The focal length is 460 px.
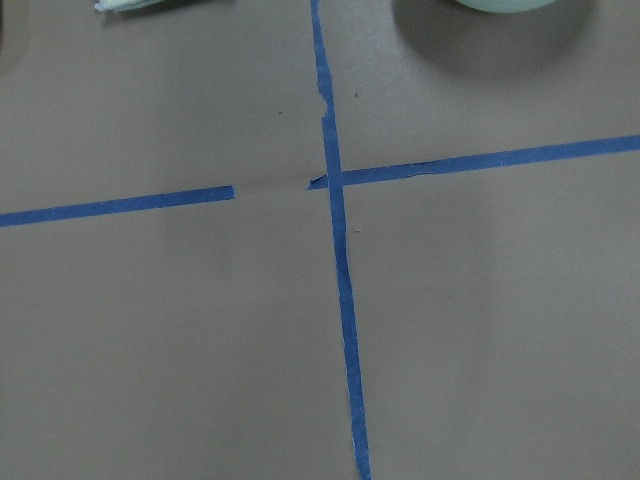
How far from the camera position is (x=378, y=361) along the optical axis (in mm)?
315

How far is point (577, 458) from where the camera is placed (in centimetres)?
30.0

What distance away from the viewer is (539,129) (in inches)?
12.20

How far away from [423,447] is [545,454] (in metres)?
0.079

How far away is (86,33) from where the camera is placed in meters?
0.345

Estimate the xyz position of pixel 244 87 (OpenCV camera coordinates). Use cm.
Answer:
(-5.5, -10.8, 33.2)

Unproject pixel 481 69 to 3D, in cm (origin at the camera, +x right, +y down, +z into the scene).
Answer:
(10.9, -11.5, 31.5)

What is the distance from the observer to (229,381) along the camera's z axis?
325mm

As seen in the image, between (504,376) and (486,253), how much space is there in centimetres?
8.2

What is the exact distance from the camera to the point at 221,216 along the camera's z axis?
0.330m

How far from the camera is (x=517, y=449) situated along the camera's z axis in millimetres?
304

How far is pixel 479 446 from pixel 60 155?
1.187 ft

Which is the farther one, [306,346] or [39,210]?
[39,210]

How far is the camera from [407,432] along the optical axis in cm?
31.1

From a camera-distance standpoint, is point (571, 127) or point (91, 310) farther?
point (91, 310)

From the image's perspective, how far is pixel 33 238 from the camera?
344 millimetres

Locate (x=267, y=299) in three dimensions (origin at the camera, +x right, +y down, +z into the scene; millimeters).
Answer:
(-38, 43, 324)

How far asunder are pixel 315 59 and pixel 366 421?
254 mm

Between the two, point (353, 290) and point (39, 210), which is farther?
point (39, 210)

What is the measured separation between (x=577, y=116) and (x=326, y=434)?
10.75 inches

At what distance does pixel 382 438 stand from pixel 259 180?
0.197 meters
